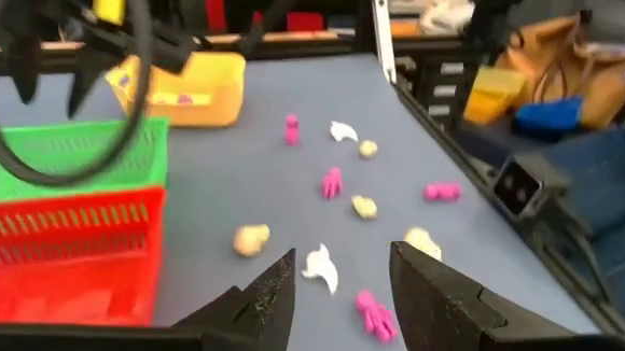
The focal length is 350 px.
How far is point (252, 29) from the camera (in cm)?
57.9
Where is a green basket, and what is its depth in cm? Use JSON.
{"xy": [56, 149], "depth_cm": 33.2}
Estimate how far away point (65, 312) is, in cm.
23.8
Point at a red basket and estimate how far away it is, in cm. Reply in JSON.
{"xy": [58, 254], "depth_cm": 26.9}
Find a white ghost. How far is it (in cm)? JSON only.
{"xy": [322, 269], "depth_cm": 26.2}
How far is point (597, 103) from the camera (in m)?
1.05
